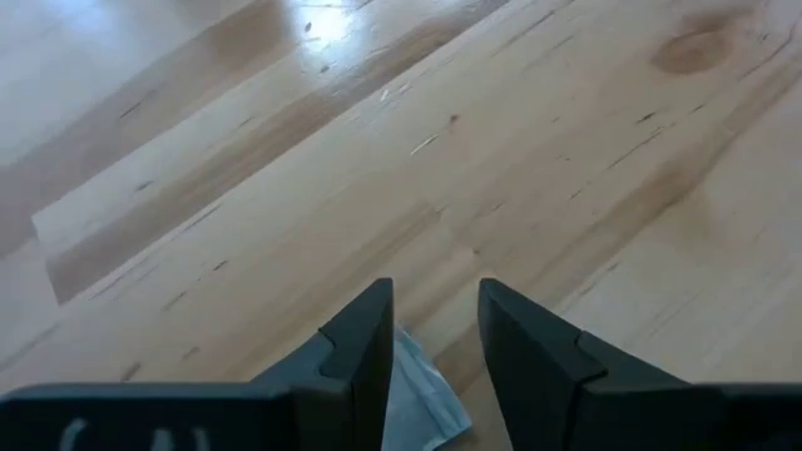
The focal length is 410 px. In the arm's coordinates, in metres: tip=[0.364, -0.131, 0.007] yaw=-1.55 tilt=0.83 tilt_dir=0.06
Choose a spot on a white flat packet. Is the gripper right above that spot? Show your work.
White flat packet: pixel (420, 400)
Where the gripper would land: (441, 302)
Error right in the image ≈ -0.007 m
Error up in the image ≈ -0.025 m
Image right, in the arm's axes = (cos(yaw), sin(yaw)) = (cos(-1.55), sin(-1.55)) = (0.021, -1.000)
Image up, in the arm's axes = (-sin(yaw), cos(yaw)) = (1.000, 0.021)
Move = error right · image right + error up · image up = -0.007 · (0.021, -1.000) + (-0.025) · (1.000, 0.021) = (-0.025, 0.006) m
Goal = tip + move = (0.364, -0.131) + (-0.025, 0.006) = (0.339, -0.125) m
Length of the move = √((-0.025)² + 0.006²) = 0.026 m
Lined up (within 0.02 m)? 0.026 ≥ 0.02, so no
